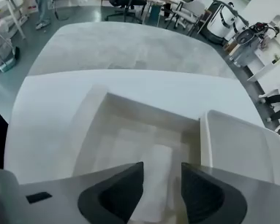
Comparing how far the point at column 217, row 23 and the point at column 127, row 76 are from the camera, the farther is the point at column 217, row 23.
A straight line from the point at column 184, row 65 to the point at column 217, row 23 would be 2.9 m long.
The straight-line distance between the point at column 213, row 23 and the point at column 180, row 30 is 0.9 m.
